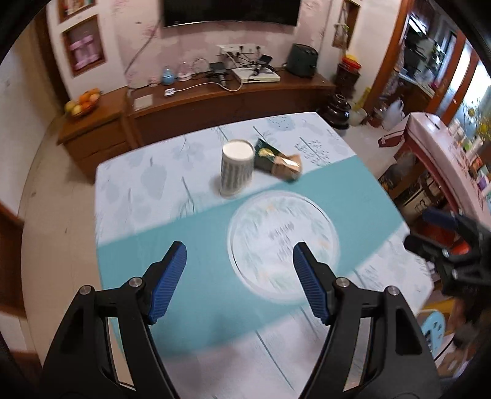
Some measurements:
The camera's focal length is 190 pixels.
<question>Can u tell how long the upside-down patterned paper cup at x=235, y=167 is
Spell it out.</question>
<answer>ten centimetres</answer>
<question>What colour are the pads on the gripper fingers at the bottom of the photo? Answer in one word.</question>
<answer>Blue</answer>
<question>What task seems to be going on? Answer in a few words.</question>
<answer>Manipulating objects on a table</answer>
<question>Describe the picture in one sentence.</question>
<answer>Black grippers with blue pads reach over a teal-and-white covered table holding a patterned cup and a small dark-and-tan object, with a wooden cabinet and a wall-mounted screen behind.</answer>
